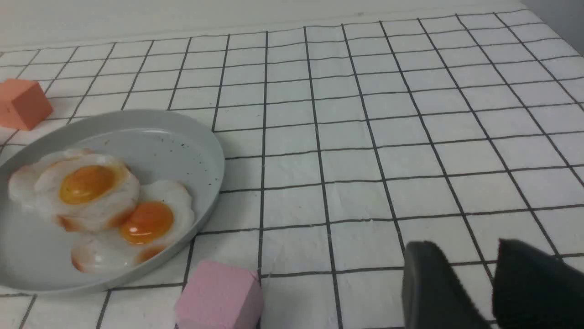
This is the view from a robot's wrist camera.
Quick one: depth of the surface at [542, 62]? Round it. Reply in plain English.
That's 17 inches.

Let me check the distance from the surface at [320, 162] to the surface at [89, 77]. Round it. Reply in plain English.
Estimated: 12 inches.

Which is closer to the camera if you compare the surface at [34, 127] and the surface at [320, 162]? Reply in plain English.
The surface at [320, 162], I think.

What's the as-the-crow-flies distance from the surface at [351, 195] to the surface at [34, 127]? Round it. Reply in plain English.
~12 inches

